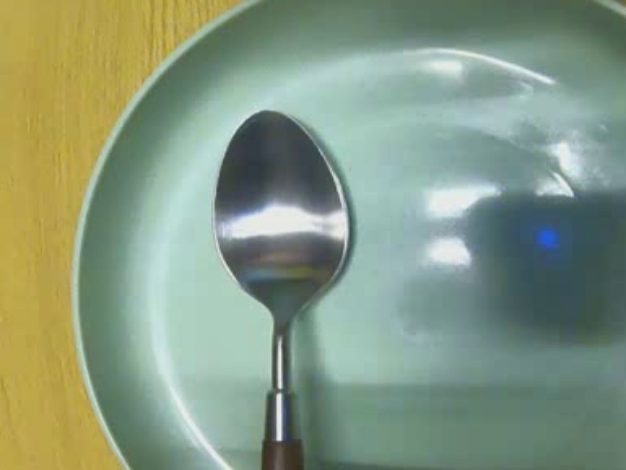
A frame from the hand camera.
What distance separates the spoon near column 282, row 259 from the surface at column 395, row 7? [cm] Roughly is fine. Just the number.
8
What distance separates the surface at column 569, row 326 from the surface at column 215, row 426? [cm] Roughly is fine. Just the number.
11
What distance separates the surface at column 501, row 108 from the surface at column 423, row 420? [cm] Roughly is fine. Just the number.
10
What distance separates the surface at column 599, row 249 from the surface at column 272, row 95? [cm] Roughly is fine. Just the number.
10
As seen in the photo, which lies farther from the camera: the surface at column 215, row 426 or the surface at column 395, row 7?
surface at column 215, row 426
For this image, determine the depth of the spoon near column 282, row 259. [cm] Roughly is fine. Just the number.
14
From where this photo was taken, how far away is the surface at column 423, row 420? [cm] Roughly is fine. Just the number.
13
